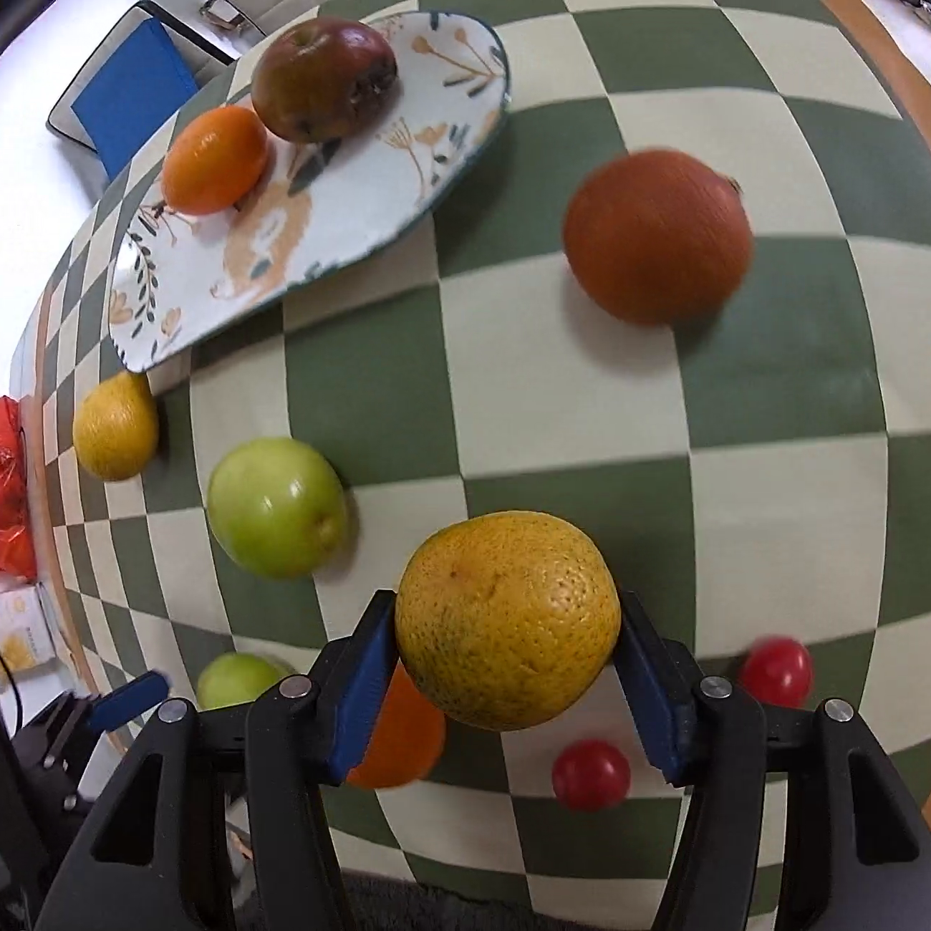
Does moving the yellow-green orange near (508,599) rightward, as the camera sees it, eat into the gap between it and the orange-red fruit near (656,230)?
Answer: Yes.
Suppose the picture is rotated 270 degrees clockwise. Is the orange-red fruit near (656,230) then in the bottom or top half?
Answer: Top.
